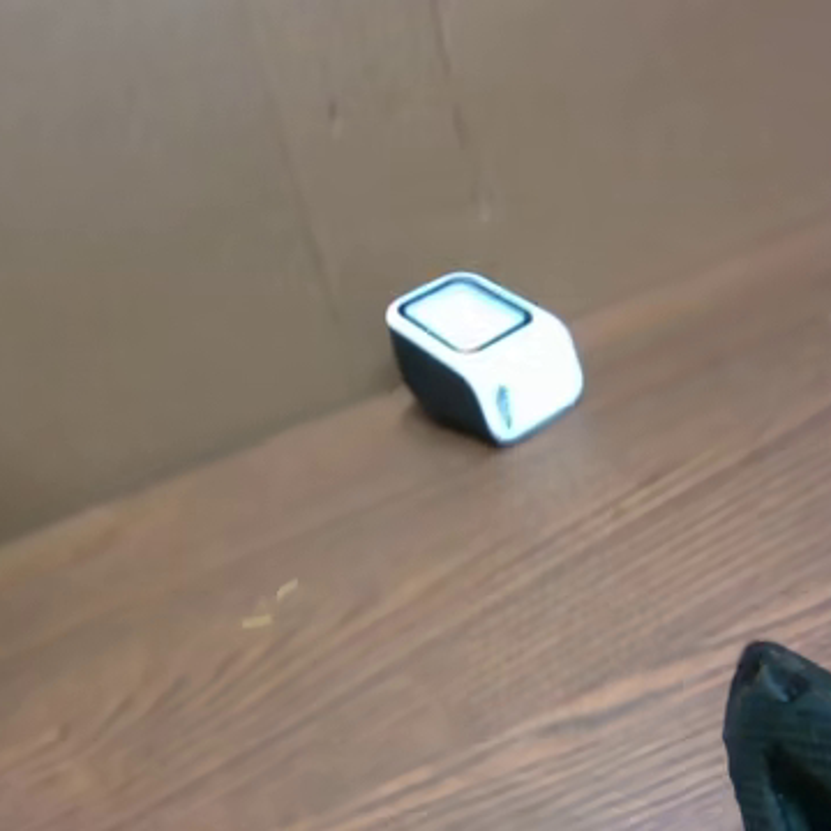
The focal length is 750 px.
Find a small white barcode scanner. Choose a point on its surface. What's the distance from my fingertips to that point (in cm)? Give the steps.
Where the fingertips would meet: at (313, 683), depth: about 9.5 cm
Small white barcode scanner: at (485, 358), depth: about 50.3 cm
Forward = object depth - fingertip depth = 50.3 - 9.5 = 40.8 cm
Right of the fingertips: about 11.2 cm
Down from the fingertips: about -7.3 cm
Total distance = sqrt(forward^2 + right^2 + down^2) = sqrt(40.8^2 + 11.2^2 + (-7.3)^2) = 42.9 cm
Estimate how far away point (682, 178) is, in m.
0.663
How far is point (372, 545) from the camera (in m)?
0.462
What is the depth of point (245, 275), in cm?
60.9
